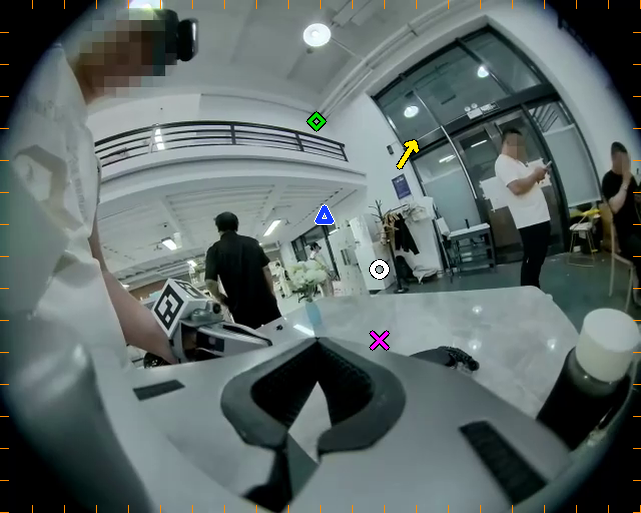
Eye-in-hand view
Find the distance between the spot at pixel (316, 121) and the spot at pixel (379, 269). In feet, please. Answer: 11.2 ft.
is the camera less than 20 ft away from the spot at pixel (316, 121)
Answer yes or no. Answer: Yes.
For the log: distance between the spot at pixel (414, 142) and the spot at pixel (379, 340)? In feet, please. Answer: 10.4 ft.
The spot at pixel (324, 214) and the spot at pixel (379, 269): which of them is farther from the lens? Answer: The spot at pixel (324, 214).
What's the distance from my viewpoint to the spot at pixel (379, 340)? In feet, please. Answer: 1.2 ft.
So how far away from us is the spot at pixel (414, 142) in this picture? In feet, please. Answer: 6.6 ft.
